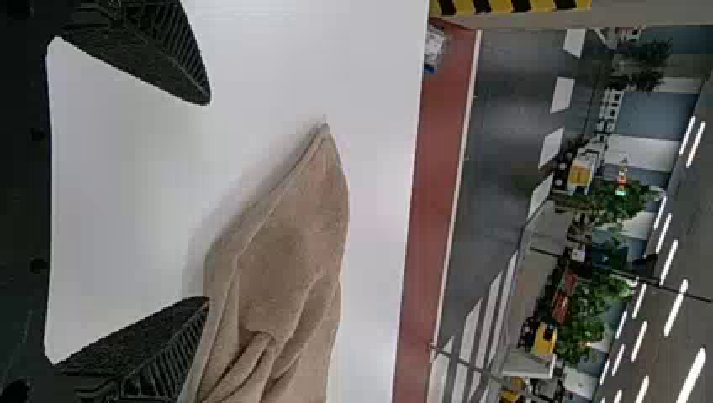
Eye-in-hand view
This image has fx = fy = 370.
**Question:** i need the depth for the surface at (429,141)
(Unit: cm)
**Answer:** Its depth is about 244 centimeters.

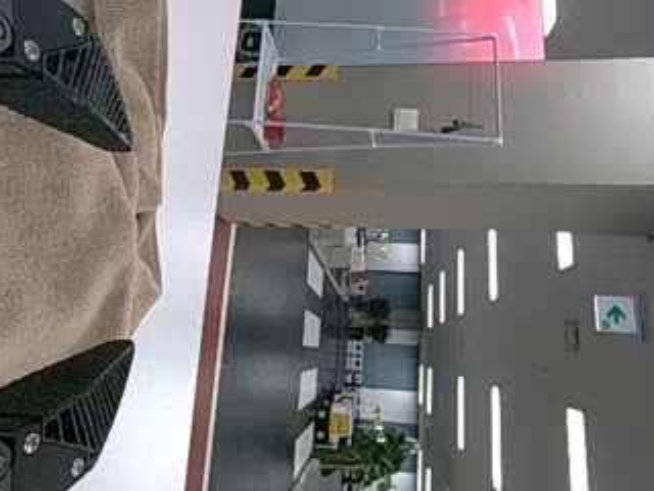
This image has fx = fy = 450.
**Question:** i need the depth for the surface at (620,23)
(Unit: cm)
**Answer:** Its depth is about 345 centimeters.

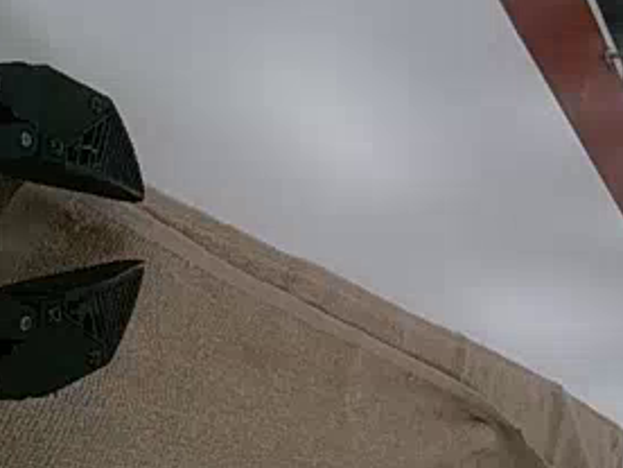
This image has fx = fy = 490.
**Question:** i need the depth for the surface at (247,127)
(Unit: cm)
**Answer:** Its depth is about 26 centimeters.

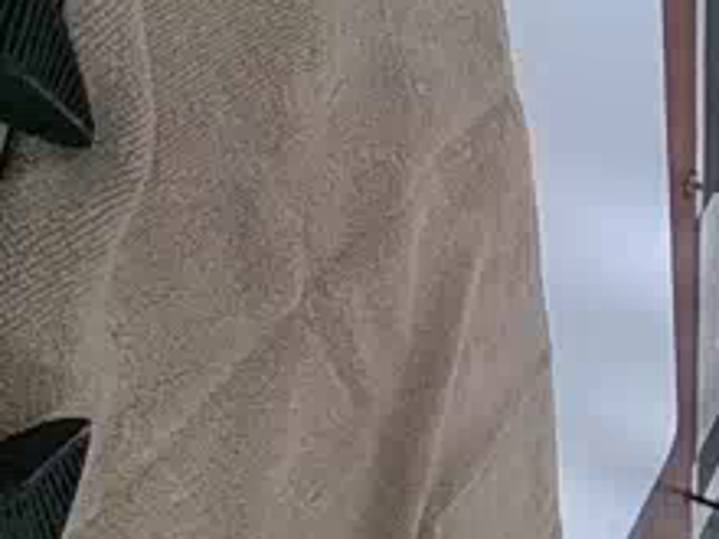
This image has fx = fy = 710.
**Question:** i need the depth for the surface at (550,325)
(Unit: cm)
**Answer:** Its depth is about 47 centimeters.

